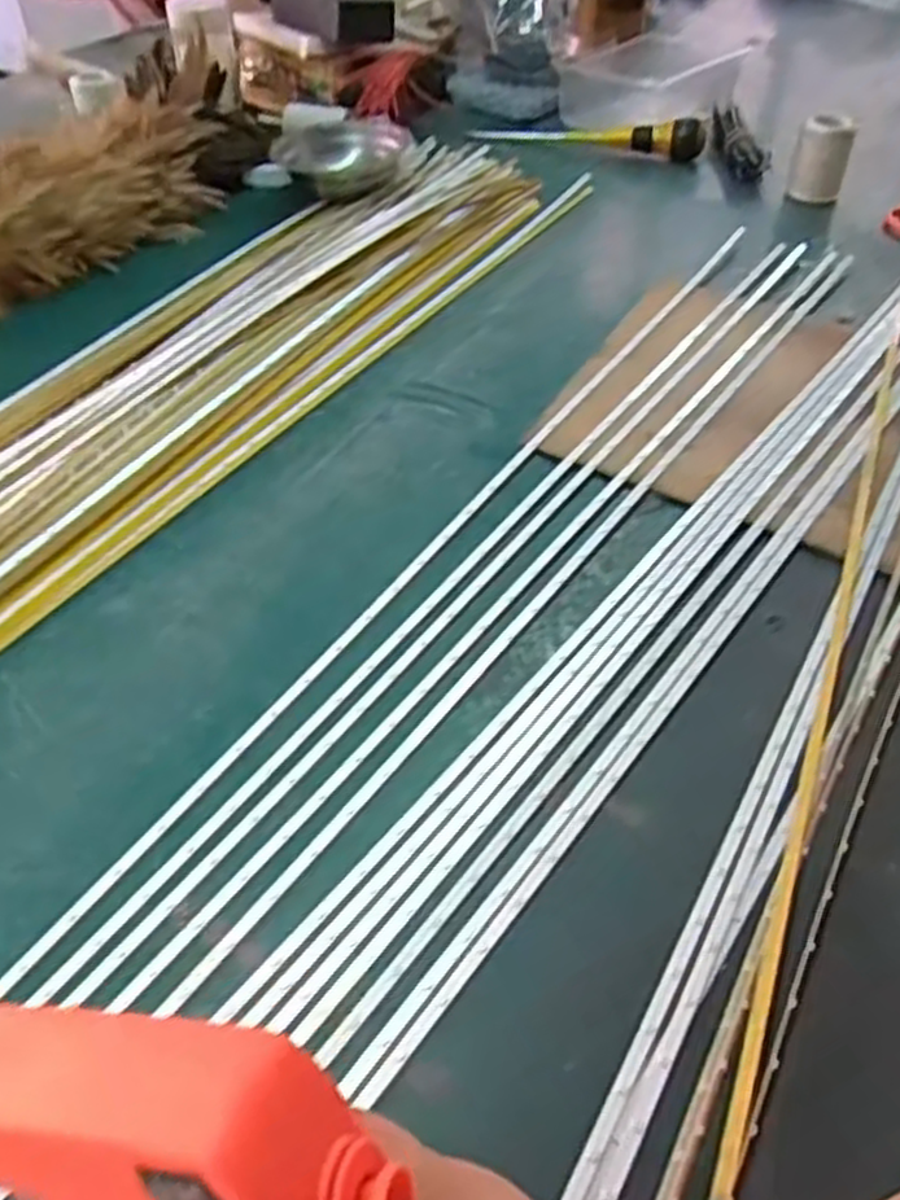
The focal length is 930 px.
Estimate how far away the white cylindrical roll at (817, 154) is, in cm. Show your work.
Edge pixels: (833, 114), (808, 205)
Real span across the line of sight: about 8.4 cm
Apparent span = sqrt((833 - 808)^2 + (205 - 114)^2) = 94 px
Distance = focal length * real span / apparent span = 930 * 8.4 / 94 = 83.1 cm
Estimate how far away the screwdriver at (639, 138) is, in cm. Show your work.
Edge pixels: (471, 138), (707, 122)
Real span across the line of sight: about 22.9 cm
Apparent span = sqrt((707 - 471)^2 + (138 - 122)^2) = 237 px
Distance = focal length * real span / apparent span = 930 * 22.9 / 237 = 89.9 cm
